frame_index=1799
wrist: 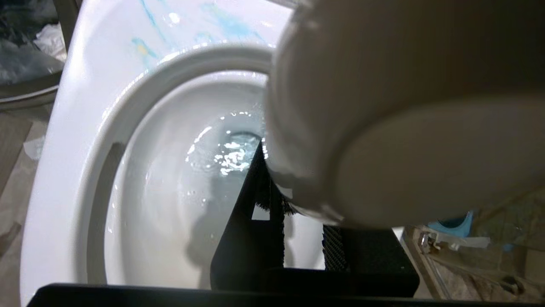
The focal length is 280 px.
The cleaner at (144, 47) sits 27.5 cm from the camera.
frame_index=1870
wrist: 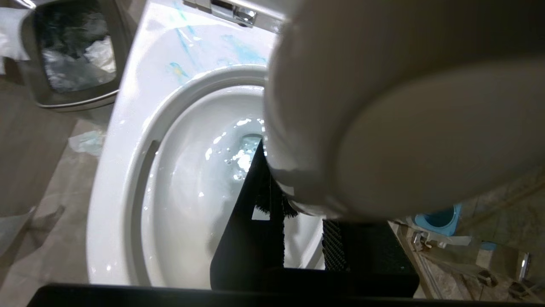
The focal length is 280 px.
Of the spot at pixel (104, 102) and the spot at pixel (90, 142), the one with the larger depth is the spot at pixel (90, 142).
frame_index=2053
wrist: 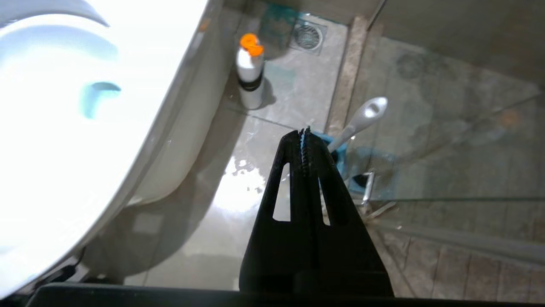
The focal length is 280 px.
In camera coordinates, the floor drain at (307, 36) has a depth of 82.9 cm.
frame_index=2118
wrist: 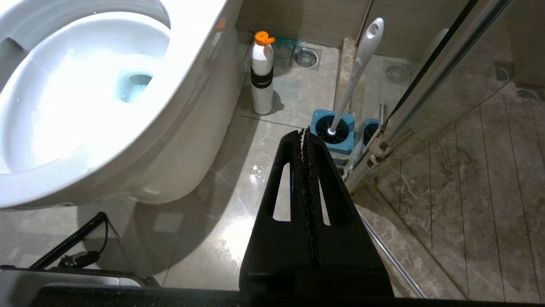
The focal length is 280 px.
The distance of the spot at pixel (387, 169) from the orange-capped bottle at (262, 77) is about 42.6 cm.
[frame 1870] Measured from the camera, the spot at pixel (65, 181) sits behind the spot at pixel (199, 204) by 25.1 cm.
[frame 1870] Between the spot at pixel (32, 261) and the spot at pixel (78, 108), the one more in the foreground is the spot at pixel (78, 108).
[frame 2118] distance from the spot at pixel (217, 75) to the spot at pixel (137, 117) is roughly 34.5 cm
